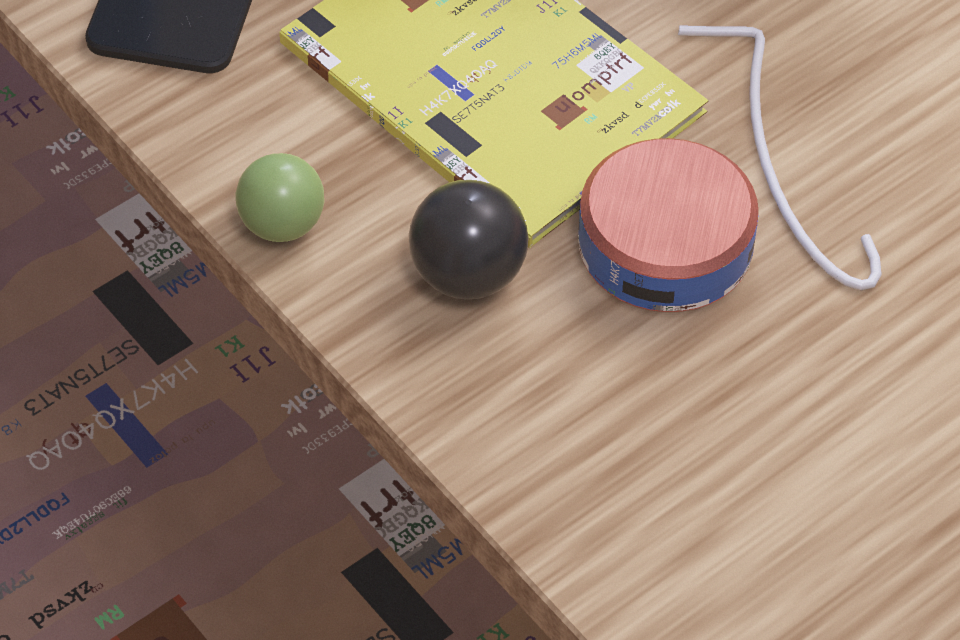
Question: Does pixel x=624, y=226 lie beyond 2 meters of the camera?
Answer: no

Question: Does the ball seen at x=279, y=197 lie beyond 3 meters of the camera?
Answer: no

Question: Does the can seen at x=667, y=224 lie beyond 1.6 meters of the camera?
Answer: no

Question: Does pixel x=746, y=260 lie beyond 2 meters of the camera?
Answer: no

